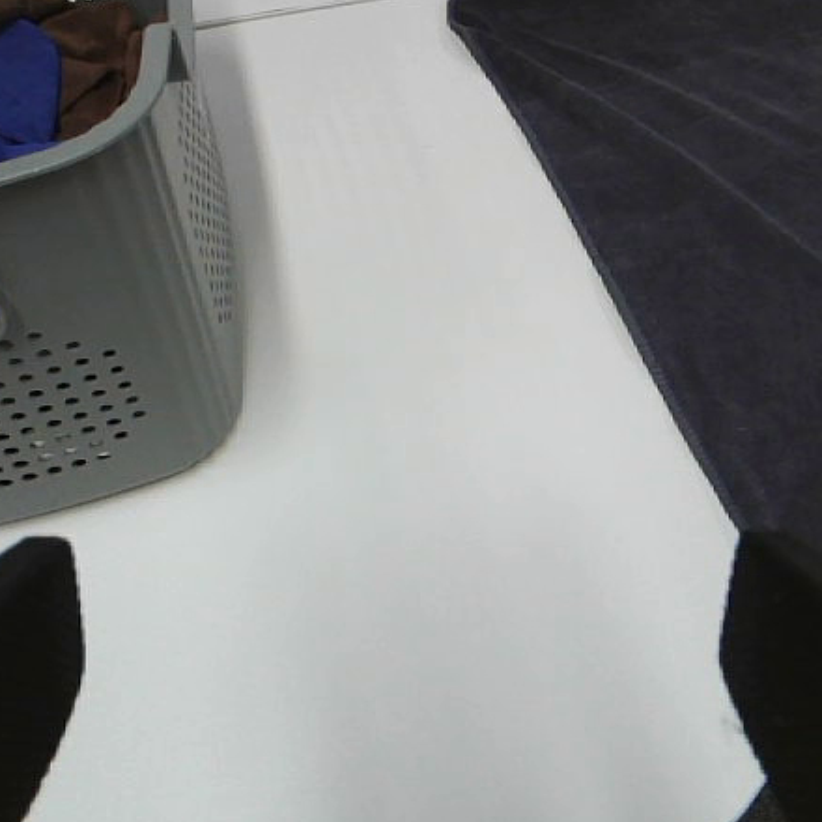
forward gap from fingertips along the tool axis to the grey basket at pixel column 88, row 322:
21.7cm
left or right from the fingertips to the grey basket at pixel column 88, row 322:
left
